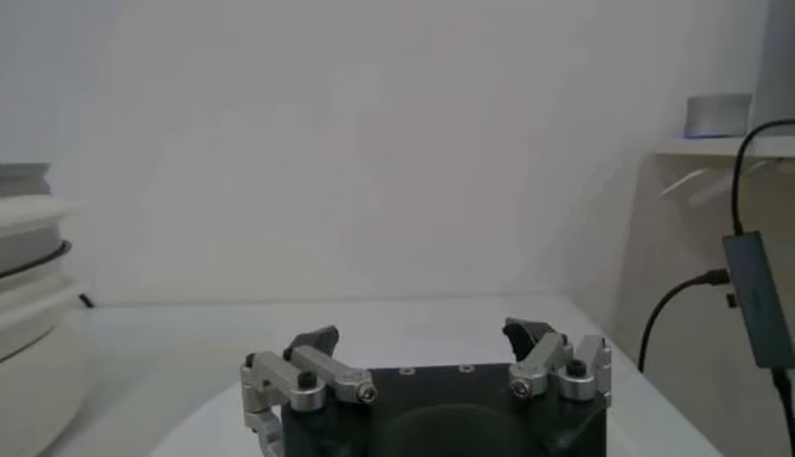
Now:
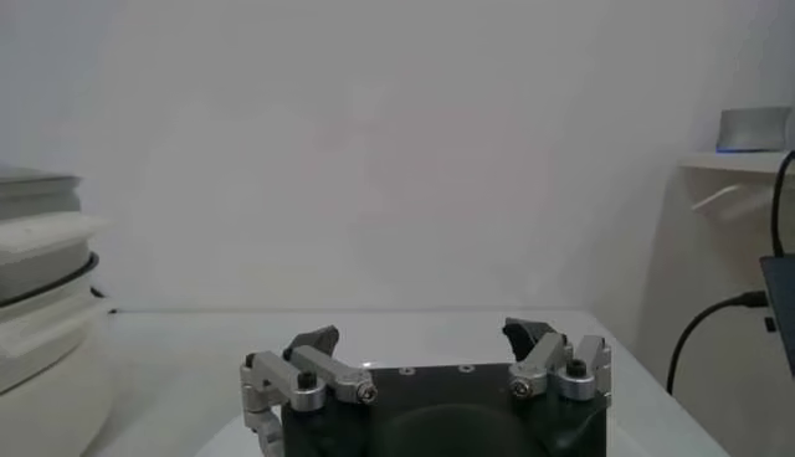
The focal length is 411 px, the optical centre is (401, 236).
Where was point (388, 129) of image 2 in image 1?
[366, 117]
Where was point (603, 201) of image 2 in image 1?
[577, 188]
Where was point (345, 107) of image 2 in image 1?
[324, 95]
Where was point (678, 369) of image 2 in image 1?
[649, 344]
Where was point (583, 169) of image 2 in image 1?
[558, 156]
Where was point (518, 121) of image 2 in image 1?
[495, 108]
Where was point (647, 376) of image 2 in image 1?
[619, 354]
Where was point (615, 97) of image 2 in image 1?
[588, 85]
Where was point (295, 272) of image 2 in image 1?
[274, 261]
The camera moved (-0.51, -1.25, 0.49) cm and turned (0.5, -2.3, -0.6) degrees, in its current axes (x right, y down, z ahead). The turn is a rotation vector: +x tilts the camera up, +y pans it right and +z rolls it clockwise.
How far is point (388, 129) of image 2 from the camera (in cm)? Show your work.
Same point in image 1: (366, 117)
Lens distortion: small
Corrected for the turn = (366, 117) rotated by (-0.5, 2.3, 0.6) degrees = (384, 121)
Parallax in y = 121 - 129 = -8 px, too small to triangulate
Estimated depth: about 54.3 cm
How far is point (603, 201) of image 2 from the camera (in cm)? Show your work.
Same point in image 1: (577, 188)
Lens distortion: small
Corrected for the turn = (577, 188) rotated by (-0.5, 2.3, 0.6) degrees = (597, 193)
Parallax in y = 193 - 201 = -8 px, too small to triangulate
Estimated depth: about 54.7 cm
